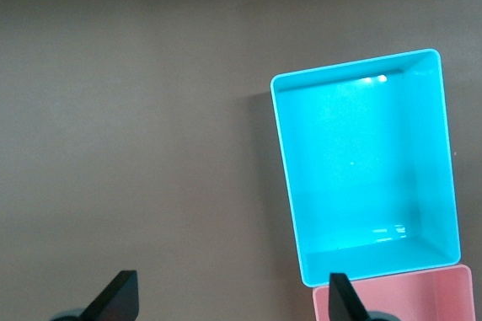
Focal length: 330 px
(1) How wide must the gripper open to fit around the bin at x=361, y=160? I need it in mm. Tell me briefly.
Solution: 254 millimetres
